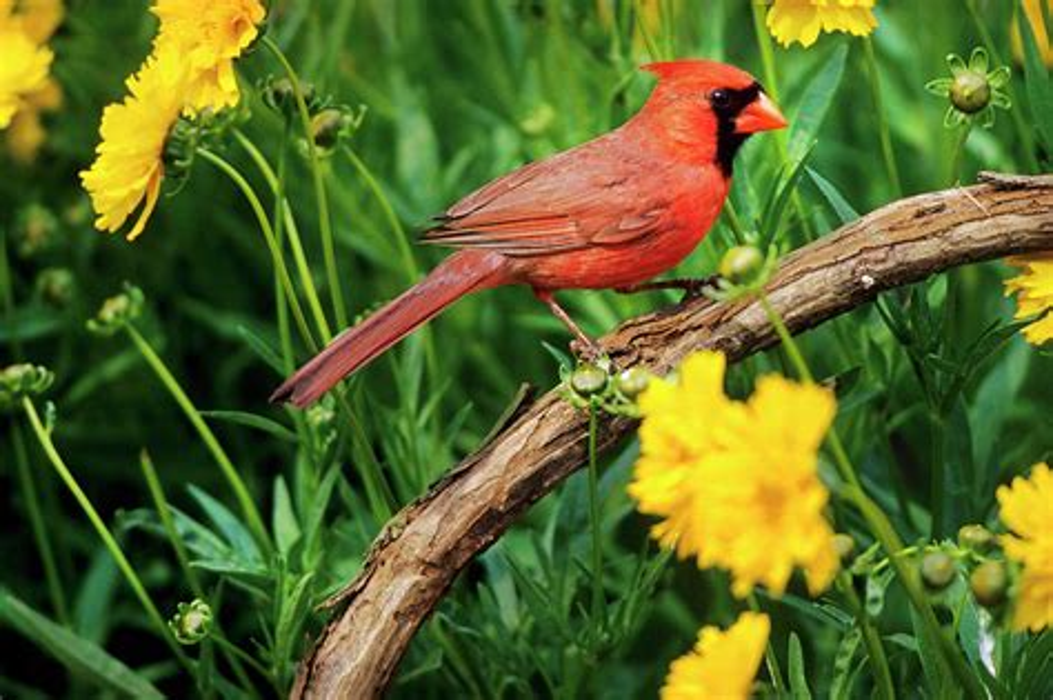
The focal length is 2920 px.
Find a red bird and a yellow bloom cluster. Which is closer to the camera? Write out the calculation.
Red bird: pixel (578, 212), depth ≈ 109.5 cm
Yellow bloom cluster: pixel (738, 476), depth ≈ 89.1 cm
Comparison: 89.1 < 109.5
Answer: yellow bloom cluster
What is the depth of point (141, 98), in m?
1.09
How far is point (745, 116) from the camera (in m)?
1.08
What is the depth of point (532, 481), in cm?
108.0
